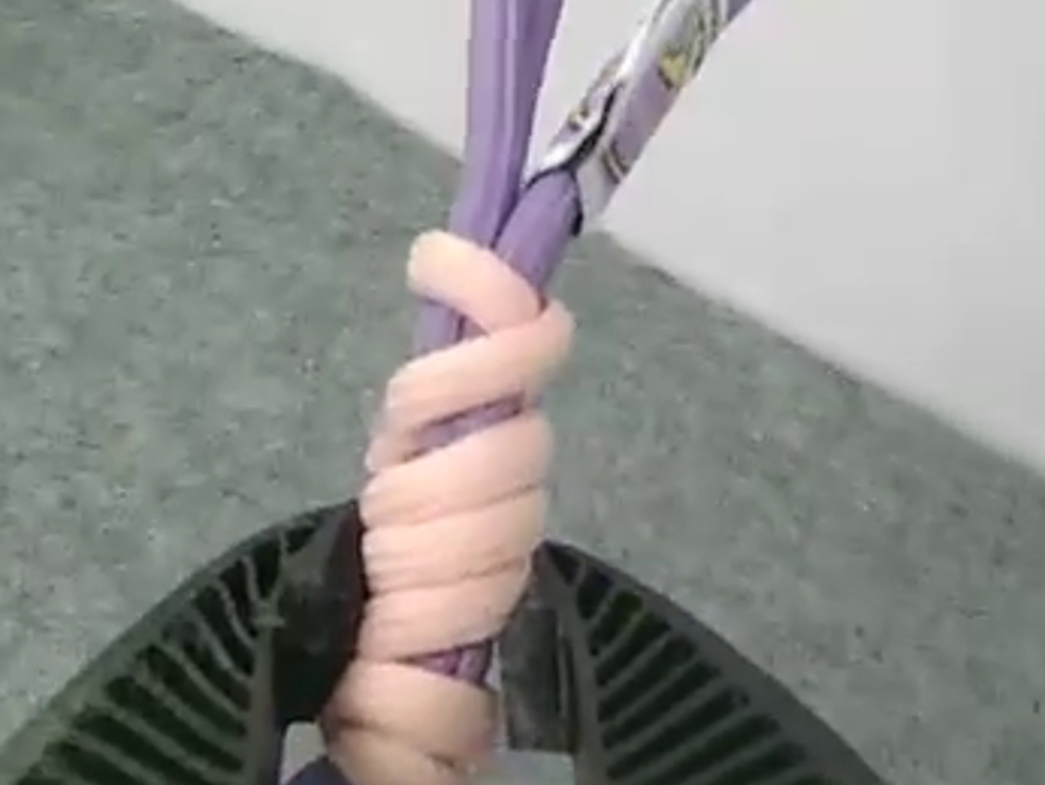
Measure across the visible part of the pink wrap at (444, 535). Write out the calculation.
True size ≈ 1.5 cm
Opposite edges: (365, 523), (535, 549)
Size in pixels = √((535 - 365)² + (549 - 523)²) = 172 px
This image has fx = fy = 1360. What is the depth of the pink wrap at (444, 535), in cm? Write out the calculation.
Depth = focal length × true size / size in pixels = 1360 × 1.5 / 172 = 11.9 cm
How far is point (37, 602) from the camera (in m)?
0.309
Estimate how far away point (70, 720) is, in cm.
9.3
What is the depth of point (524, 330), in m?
0.111
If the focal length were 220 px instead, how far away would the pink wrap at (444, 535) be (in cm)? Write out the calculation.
Depth = focal length × true size / size in pixels = 220 × 1.5 / 172 = 1.9 cm
